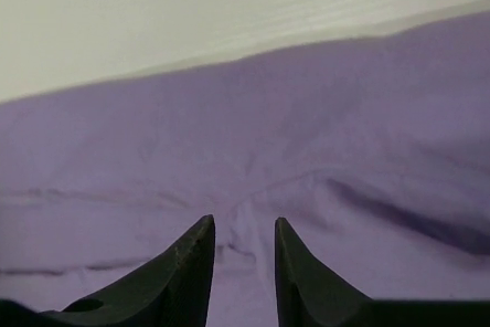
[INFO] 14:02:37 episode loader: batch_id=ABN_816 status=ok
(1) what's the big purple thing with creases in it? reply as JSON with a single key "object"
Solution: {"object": "cloth"}
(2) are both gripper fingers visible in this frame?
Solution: Yes, both fingers are visible.
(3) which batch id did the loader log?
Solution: ABN_816
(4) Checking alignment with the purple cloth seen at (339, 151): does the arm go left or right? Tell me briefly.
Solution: The answer is right.
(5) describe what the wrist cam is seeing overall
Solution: A wrinkled purple cloth covers most of the view, lying on a pale surface that shows along the top. Two dark gripper fingers reach in from the bottom edge. Nothing else is clearly visible on the cloth.
